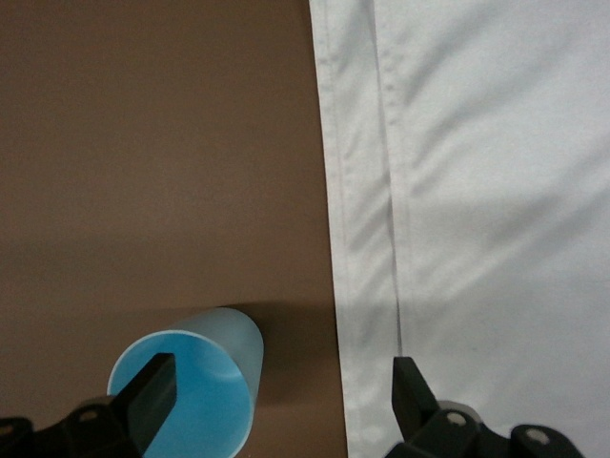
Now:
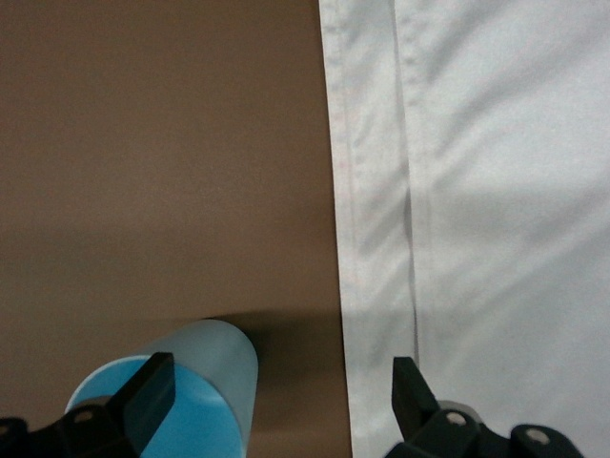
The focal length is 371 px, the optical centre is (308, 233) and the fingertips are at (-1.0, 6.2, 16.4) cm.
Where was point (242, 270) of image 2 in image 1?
[250, 265]
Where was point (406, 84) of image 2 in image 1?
[387, 106]
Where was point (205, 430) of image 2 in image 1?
[222, 406]
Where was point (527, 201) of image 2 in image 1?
[492, 205]
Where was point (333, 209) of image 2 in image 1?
[326, 212]
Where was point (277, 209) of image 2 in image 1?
[280, 212]
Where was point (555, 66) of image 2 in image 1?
[512, 90]
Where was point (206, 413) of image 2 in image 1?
[222, 390]
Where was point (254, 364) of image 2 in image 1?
[261, 346]
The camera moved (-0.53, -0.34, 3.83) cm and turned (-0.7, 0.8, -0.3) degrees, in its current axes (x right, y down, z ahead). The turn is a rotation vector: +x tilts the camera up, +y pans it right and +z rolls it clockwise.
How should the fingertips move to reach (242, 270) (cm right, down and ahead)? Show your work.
Same point in image 1: (250, 265)
Lens distortion: small
With the camera's turn undone = (250, 265) rotated by (0.7, -0.8, 0.3) degrees = (245, 260)
Parallax in y = 260 - 270 = -10 px
Pixels from centre = 260 - 233 = 27 px
Depth = (focal length · move down - pixels from centre · move ahead) / parallax = (371 · (-0.34) - 27 · 3.83) / (-10) = (-126.14 - 103.41) / (-10) = -229.55 / (-10) = 23.0 cm
Right of the camera = (x - centre x) · depth / focal length = (242 - 308) · 23.0 / 371 = -4.1 cm
Down from the camera = (y - centre y) · depth / focal length = (270 - 233) · 23.0 / 371 = 2.3 cm
Offset = (right, down, depth) - fingertips = (-4.1, 2.3, 23.0) - (-1.0, 6.2, 16.4) = (-3.1, -3.9, 6.6) cm
If I closed now, would that point be between the fingertips? no
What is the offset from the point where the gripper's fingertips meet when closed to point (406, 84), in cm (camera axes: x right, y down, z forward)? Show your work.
Same point in image 1: (387, 106)
Lens distortion: small
With the camera's turn undone = (387, 106) rotated by (0.7, -0.8, 0.3) degrees = (383, 102)
Parallax in x = 383 - 406 = -23 px
Pixels from centre = 383 - 308 = 75 px
Depth = (focal length · move right - pixels from centre · move ahead) / parallax = (371 · (-0.53) - 75 · 3.83) / (-23) = (-196.63 - 287.25) / (-23) = -483.88 / (-23) = 21.0 cm
Right of the camera = (x - centre x) · depth / focal length = (406 - 308) · 21.0 / 371 = 5.5 cm
Down from the camera = (y - centre y) · depth / focal length = (84 - 233) · 21.0 / 371 = -8.4 cm
Offset = (right, down, depth) - fingertips = (5.5, -8.4, 21.0) - (-1.0, 6.2, 16.4) = (6.5, -14.6, 4.6) cm
If I closed now, would that point be between the fingertips? no
